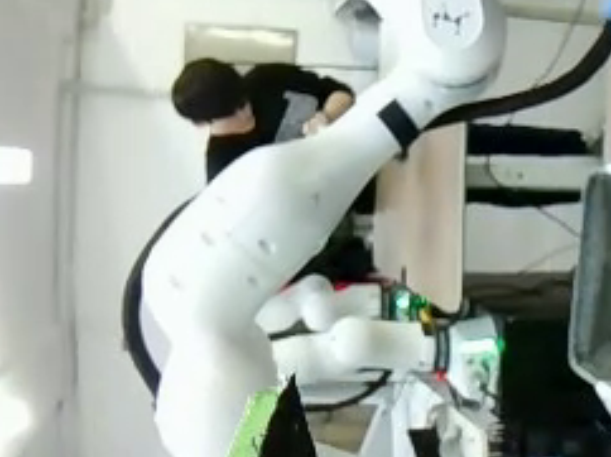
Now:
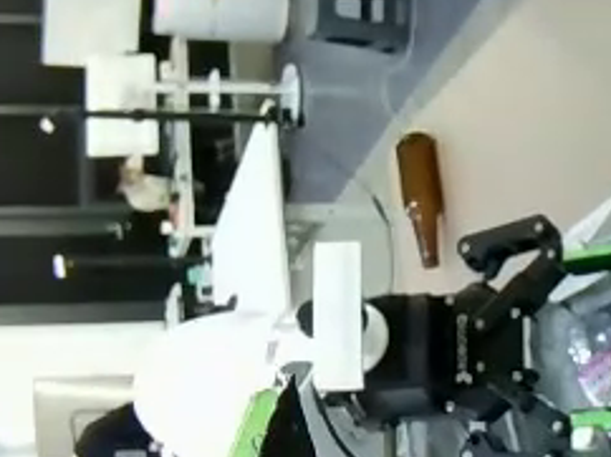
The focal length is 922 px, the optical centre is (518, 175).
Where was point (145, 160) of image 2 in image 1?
out of view
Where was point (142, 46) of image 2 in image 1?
out of view
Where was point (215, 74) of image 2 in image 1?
out of view
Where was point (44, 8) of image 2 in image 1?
out of view
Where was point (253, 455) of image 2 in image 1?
on the gripper
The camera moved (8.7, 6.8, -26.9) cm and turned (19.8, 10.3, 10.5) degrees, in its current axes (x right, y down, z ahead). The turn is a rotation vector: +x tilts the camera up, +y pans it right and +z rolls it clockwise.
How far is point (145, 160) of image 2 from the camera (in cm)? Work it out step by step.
Same point in image 1: out of view, so can't triangulate
Estimated depth ≈ 568.8 cm
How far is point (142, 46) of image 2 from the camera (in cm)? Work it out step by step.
Same point in image 1: out of view, so can't triangulate
Estimated depth ≈ 636.2 cm
